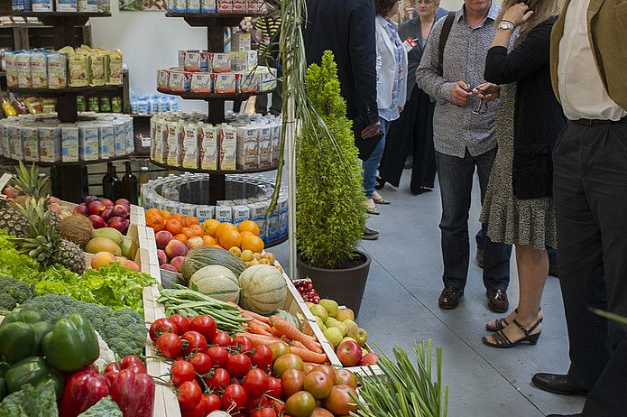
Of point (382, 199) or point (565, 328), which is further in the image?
point (382, 199)

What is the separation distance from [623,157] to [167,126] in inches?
114

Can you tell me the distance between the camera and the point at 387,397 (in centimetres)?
222

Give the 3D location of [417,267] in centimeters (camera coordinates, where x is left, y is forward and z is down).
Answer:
(-72, 495, 41)

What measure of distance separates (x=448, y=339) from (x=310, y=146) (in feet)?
4.14

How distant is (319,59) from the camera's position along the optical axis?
4.63 metres

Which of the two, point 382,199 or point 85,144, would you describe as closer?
point 85,144

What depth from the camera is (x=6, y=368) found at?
167 centimetres

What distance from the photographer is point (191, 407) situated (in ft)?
6.85

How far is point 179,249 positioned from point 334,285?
868 millimetres

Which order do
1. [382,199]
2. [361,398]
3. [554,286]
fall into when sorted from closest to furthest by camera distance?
[361,398], [554,286], [382,199]

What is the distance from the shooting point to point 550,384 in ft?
10.7

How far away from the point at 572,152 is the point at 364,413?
1.37 m

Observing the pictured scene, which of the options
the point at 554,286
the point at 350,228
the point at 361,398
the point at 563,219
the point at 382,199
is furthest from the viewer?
the point at 382,199

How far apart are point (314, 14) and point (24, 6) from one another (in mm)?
1947

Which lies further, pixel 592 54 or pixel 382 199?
pixel 382 199

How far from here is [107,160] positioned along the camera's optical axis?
507 centimetres

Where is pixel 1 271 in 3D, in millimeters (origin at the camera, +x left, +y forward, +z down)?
(1237, 2799, 248)

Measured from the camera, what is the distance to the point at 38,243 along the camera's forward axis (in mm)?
3091

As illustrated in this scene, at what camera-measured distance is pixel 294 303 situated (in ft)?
10.2

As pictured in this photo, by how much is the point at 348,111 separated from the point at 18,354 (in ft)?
10.9

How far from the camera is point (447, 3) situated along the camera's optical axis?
9.94 m

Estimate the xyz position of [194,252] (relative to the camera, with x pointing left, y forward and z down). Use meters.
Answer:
(0.56, 3.35, 0.21)
